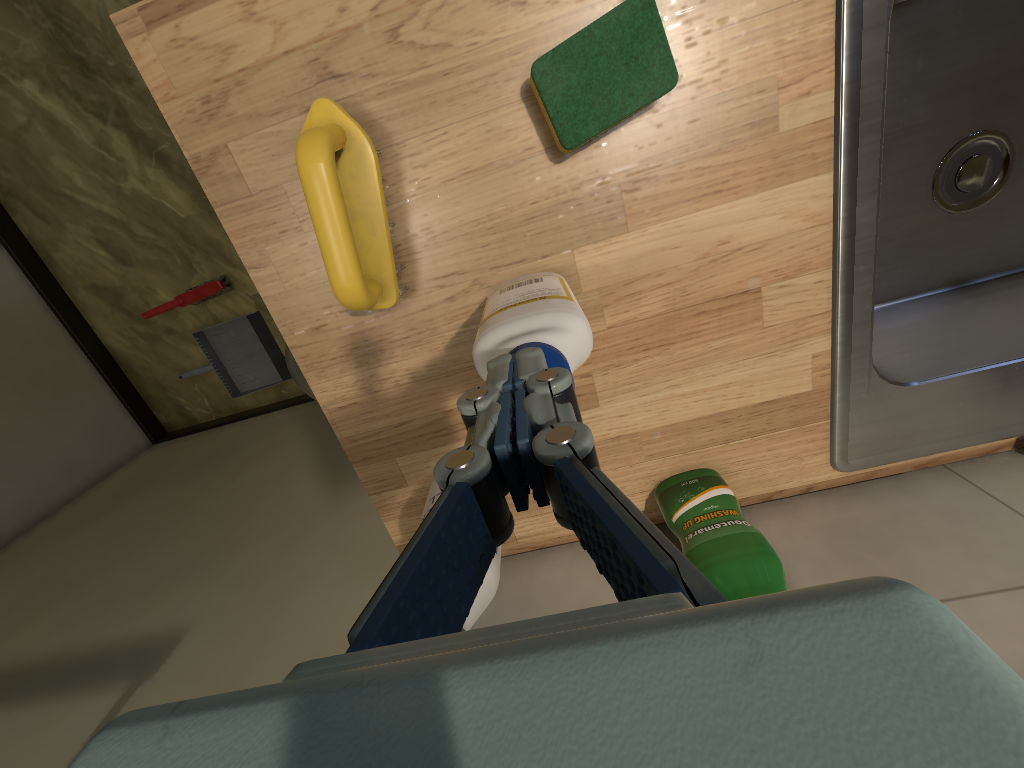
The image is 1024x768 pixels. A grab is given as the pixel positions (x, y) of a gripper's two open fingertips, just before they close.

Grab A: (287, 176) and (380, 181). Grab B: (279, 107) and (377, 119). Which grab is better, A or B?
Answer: A

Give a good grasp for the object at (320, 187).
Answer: [[307, 254], [393, 231]]

